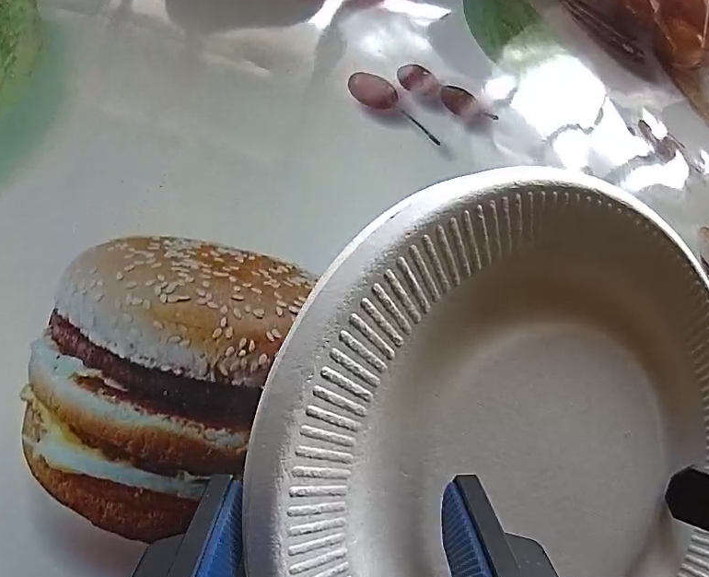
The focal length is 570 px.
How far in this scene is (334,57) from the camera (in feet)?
0.681

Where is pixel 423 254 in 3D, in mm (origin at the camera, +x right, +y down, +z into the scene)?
(16, -8, 131)

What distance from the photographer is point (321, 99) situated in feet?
0.642

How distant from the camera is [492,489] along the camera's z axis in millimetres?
139

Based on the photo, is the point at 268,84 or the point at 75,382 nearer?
the point at 75,382

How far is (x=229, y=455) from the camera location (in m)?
0.137

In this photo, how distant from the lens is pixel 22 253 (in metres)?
0.132

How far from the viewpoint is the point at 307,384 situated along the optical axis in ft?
0.374

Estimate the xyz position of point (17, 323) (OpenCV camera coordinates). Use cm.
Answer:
(-8.5, 0.7, 12.5)

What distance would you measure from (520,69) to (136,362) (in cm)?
22.8

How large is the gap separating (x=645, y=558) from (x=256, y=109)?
0.199 metres

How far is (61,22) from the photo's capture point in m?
0.161

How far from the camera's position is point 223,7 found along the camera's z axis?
19.4 cm

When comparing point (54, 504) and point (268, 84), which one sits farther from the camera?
point (268, 84)

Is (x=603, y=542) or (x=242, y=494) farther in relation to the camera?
(x=603, y=542)

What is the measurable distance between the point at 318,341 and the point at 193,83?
0.357 ft

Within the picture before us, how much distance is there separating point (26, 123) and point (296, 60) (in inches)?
3.92

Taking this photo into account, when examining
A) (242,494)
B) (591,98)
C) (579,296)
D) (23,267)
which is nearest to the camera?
(242,494)

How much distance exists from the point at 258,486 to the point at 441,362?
0.055 meters

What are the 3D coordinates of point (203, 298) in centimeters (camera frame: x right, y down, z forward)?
(-4.1, 0.2, 15.0)

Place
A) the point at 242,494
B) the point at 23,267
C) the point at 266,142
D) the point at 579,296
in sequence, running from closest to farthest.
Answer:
the point at 242,494
the point at 23,267
the point at 579,296
the point at 266,142

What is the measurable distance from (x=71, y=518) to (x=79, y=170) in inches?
3.74

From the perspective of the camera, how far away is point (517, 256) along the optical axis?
145 mm
